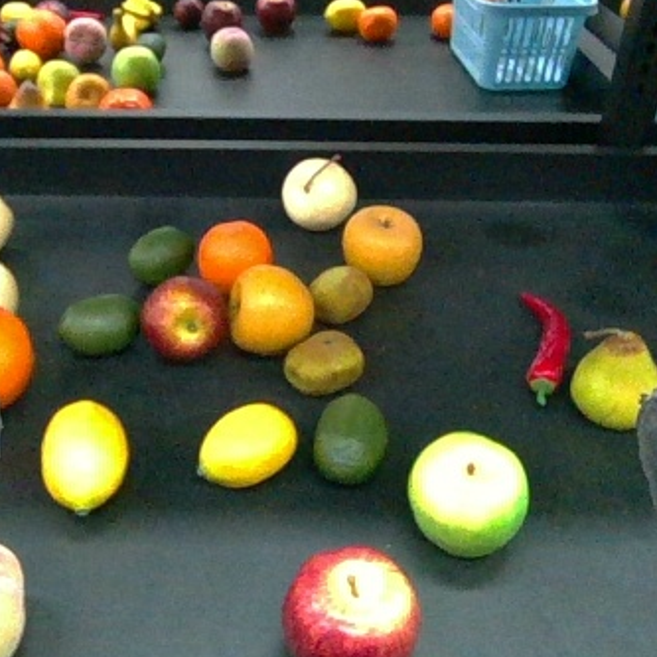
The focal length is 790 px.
How wide does the lemon at 251,442 measure (meters)?
=> about 0.080 m
Please identify which of the blue basket and the red apple at 352,604 is nearest the camera.
=> the red apple
Distance between the lemon at 251,442 and the red apple at 352,604 please
Answer in meters.
=> about 0.167 m
